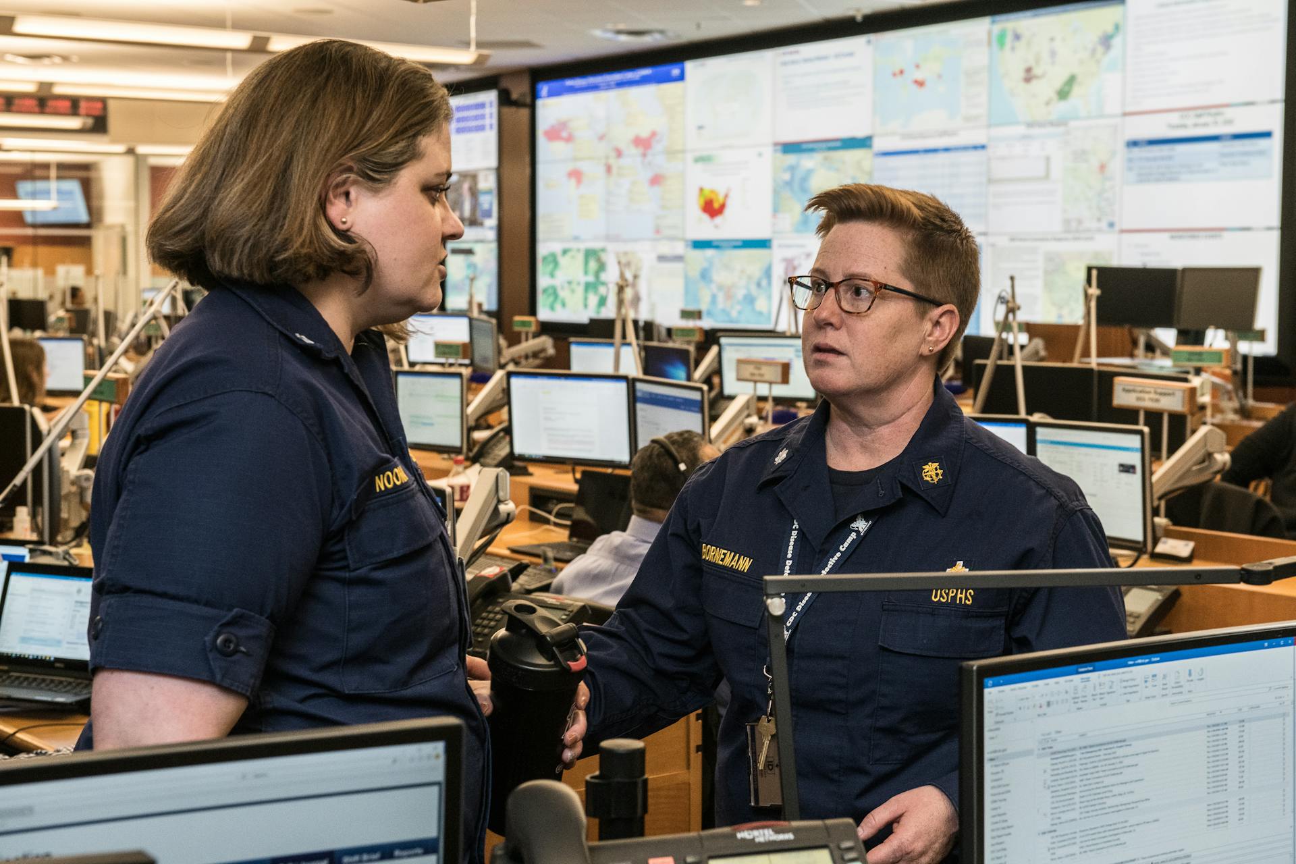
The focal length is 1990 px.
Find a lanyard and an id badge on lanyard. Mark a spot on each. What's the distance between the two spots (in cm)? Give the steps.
Lanyard: pixel (811, 595), depth ≈ 211.8 cm
Id badge on lanyard: pixel (765, 724), depth ≈ 204.1 cm
Difference across the image ≈ 13.7 cm
Depth difference = 211.8 − 204.1 = 7.7 cm
Distance = √(difference across the image² + depth difference²) = √(13.7² + 7.7²) = 15.7 cm
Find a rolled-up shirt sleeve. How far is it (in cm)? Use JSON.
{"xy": [210, 539], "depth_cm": 165.1}
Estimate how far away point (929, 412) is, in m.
2.21
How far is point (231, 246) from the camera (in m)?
1.78
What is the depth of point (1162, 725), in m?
1.76
